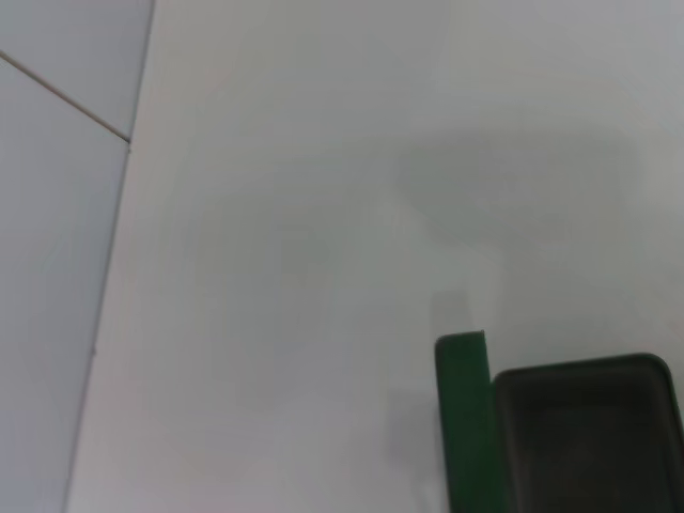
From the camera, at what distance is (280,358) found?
355 millimetres

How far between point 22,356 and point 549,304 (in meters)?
0.282

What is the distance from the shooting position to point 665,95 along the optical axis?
0.311 meters

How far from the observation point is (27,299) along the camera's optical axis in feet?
1.193

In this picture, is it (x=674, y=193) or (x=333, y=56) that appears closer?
(x=674, y=193)

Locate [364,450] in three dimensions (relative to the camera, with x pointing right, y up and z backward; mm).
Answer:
(15, -94, -322)

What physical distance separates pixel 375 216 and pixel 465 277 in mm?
61

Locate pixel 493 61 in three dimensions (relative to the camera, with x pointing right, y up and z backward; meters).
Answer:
(0.085, 0.106, -0.351)

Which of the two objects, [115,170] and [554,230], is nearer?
[554,230]

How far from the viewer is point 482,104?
0.346 meters

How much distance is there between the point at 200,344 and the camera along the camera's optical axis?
1.253 ft

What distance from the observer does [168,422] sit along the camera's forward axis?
375mm

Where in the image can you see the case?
(581, 428)

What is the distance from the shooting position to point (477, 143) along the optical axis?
341 mm

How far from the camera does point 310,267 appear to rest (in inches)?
14.31

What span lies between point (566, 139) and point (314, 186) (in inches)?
5.47

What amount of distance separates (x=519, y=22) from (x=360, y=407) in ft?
0.720

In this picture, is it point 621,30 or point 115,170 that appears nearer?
point 621,30
